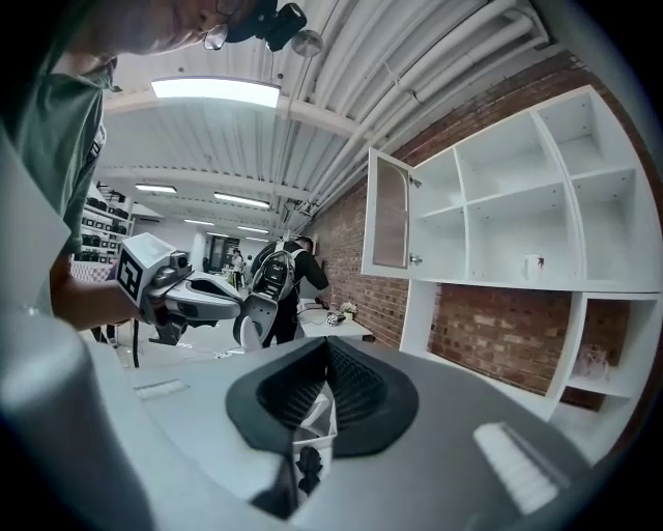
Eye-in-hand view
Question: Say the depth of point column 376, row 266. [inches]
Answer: 27.2 inches

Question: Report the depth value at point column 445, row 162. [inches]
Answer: 25.7 inches

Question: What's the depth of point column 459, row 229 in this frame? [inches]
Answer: 28.7 inches

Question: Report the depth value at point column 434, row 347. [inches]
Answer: 32.5 inches

